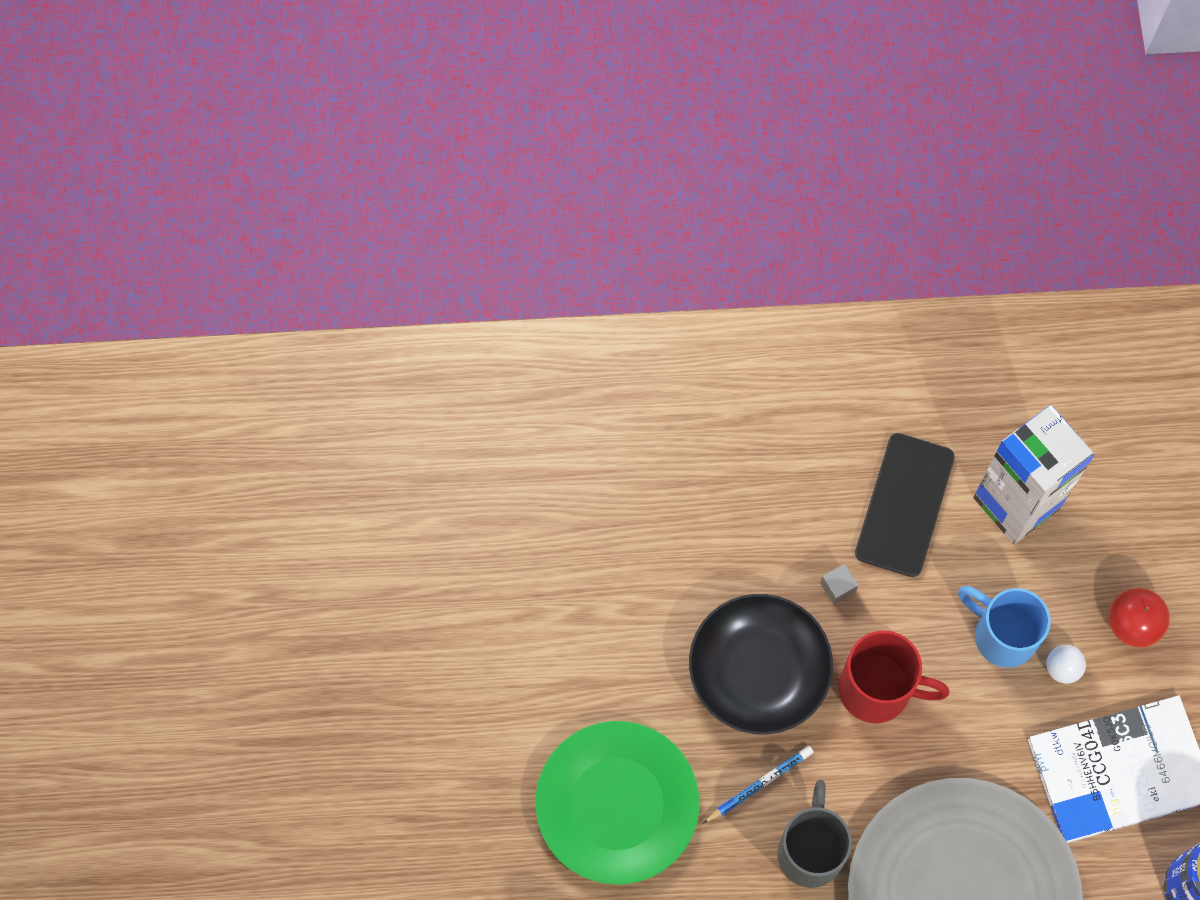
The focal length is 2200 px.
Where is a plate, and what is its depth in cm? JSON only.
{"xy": [617, 802], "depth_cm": 240.5}
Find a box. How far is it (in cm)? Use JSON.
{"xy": [1032, 474], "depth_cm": 232.4}
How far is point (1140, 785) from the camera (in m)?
2.399
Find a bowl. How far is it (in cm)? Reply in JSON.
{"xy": [761, 664], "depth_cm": 245.5}
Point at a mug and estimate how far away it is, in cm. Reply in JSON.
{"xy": [884, 677], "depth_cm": 245.0}
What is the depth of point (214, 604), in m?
2.484
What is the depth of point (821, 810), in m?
2.318
